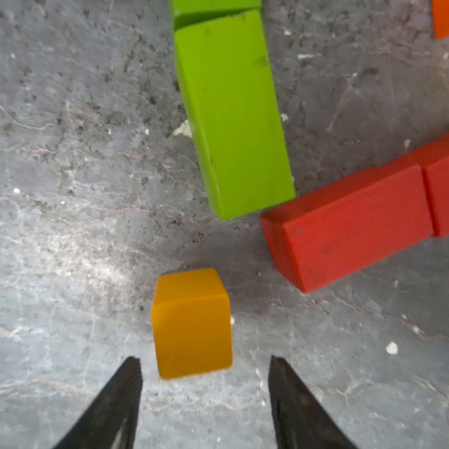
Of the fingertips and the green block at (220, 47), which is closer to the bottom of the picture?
The fingertips.
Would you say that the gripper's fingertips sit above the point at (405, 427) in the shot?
Yep.
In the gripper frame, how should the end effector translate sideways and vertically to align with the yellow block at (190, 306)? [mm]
Left 8 millimeters, up 20 millimeters.
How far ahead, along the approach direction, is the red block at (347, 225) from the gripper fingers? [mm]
25 millimeters.
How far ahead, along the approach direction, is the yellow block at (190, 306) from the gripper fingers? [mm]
9 millimeters.
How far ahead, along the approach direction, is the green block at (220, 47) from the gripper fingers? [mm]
35 millimeters.
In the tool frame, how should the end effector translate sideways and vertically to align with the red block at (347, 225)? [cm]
Right 5.3 centimeters, up 4.4 centimeters.
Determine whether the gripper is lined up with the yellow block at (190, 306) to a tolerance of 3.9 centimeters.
Yep.
